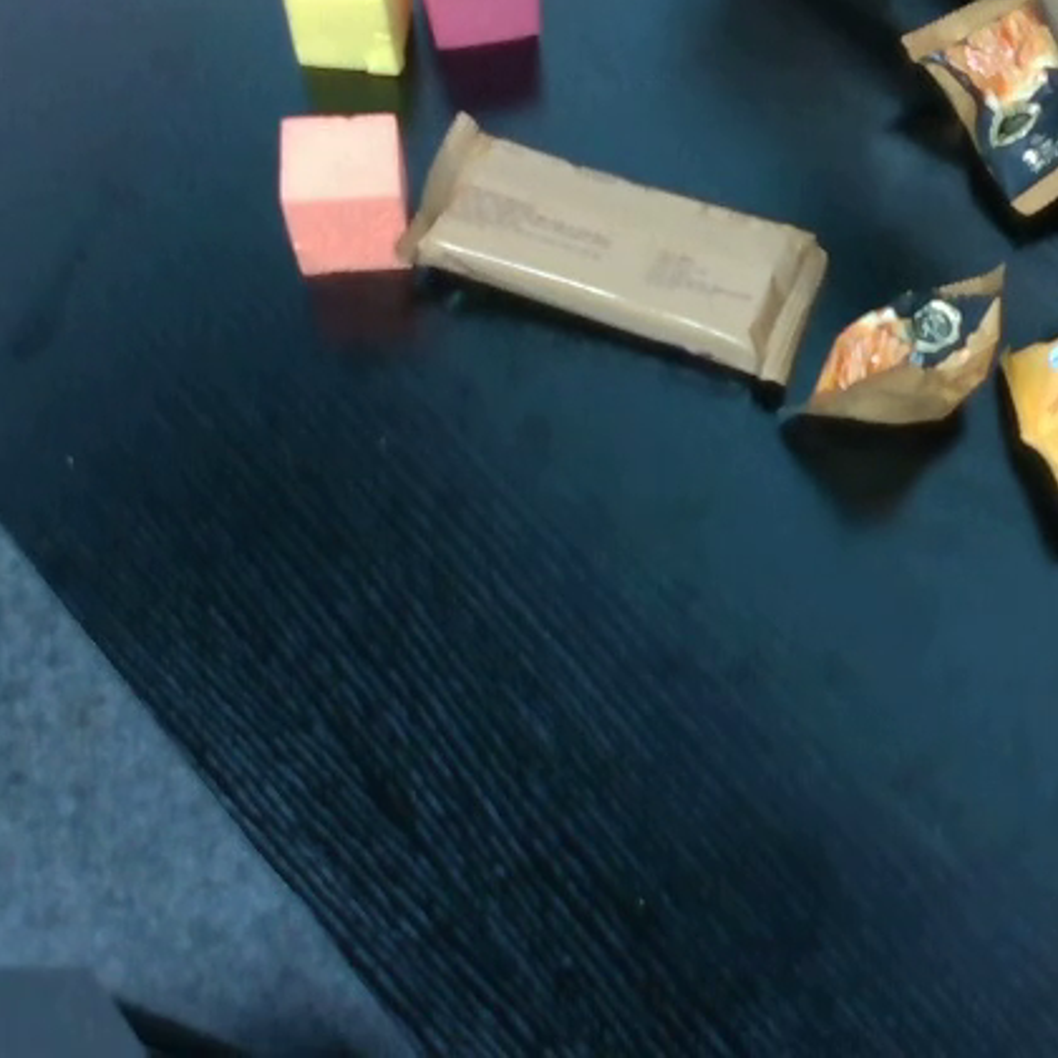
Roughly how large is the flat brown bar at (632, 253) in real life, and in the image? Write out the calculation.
Real span: about 13.4 cm
Opposite edges: (427, 185), (809, 313)
Apparent span = sqrt((809 - 427)^2 + (313 - 185)^2) = 403 px
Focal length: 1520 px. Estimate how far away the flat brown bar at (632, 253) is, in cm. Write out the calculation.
Distance = focal length * real span / apparent span = 1520 * 13.4 / 403 = 50.5 cm
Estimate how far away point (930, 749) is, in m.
0.435
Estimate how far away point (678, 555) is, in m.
0.461
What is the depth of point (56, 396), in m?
0.470
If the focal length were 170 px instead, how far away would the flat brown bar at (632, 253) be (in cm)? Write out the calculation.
Distance = focal length * real span / apparent span = 170 * 13.4 / 403 = 5.7 cm
